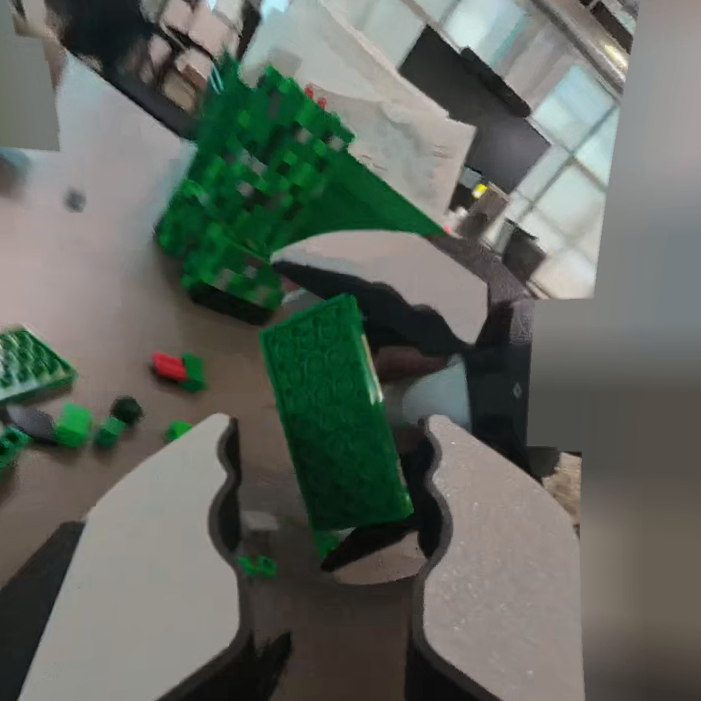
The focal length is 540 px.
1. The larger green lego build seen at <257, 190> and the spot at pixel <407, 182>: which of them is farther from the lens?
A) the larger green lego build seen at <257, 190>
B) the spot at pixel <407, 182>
B)
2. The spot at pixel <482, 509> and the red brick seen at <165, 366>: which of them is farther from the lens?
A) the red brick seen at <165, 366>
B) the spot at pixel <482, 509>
A)
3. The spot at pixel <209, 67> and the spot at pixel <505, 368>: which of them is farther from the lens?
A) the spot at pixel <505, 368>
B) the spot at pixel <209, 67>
B)
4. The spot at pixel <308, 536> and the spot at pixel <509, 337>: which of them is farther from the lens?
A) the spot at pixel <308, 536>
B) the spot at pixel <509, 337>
A)
